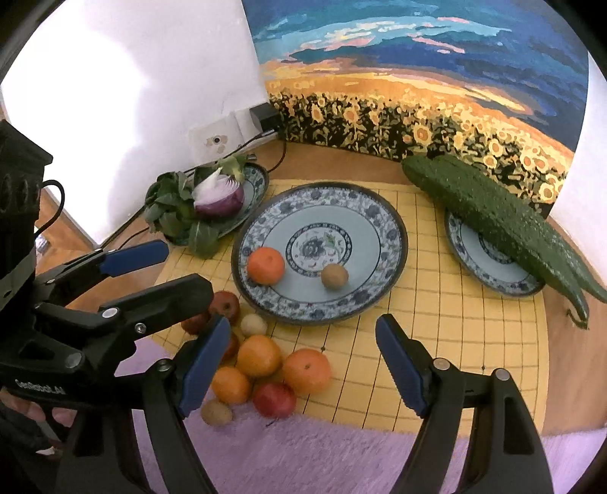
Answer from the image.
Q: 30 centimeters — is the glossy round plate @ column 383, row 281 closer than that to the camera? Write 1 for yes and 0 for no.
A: 1
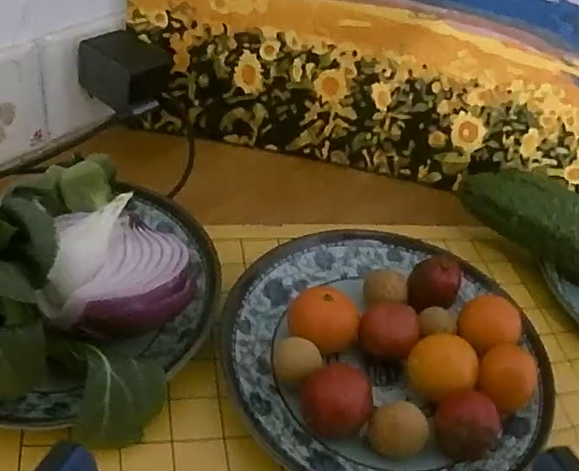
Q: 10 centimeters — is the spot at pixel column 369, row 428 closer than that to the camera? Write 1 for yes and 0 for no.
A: 0
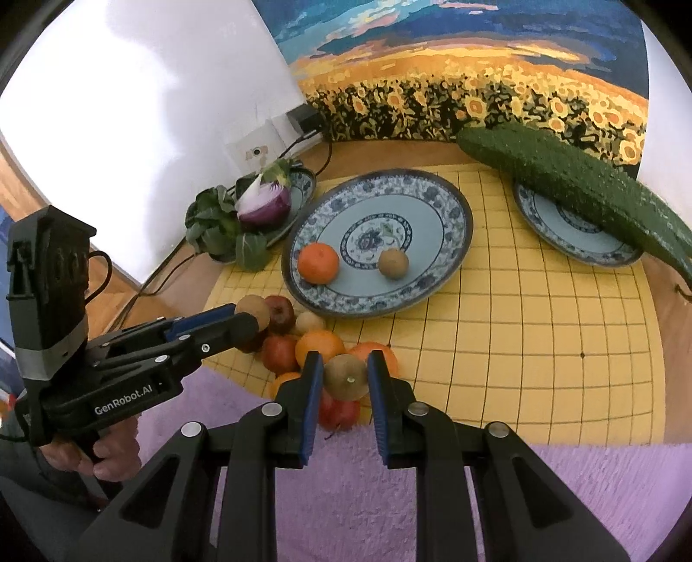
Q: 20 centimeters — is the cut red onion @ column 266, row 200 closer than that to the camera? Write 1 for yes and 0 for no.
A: 0
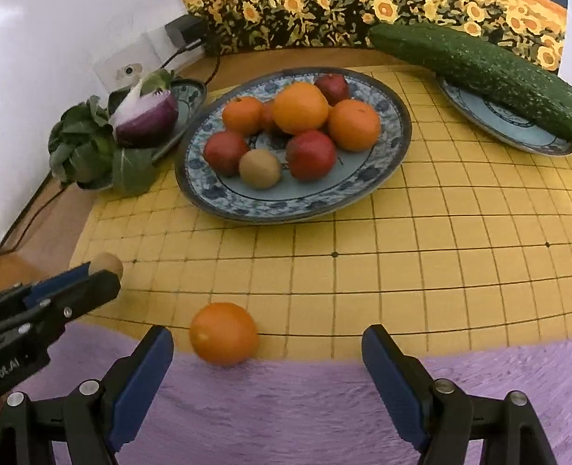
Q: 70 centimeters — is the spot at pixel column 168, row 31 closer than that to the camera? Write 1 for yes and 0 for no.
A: 1
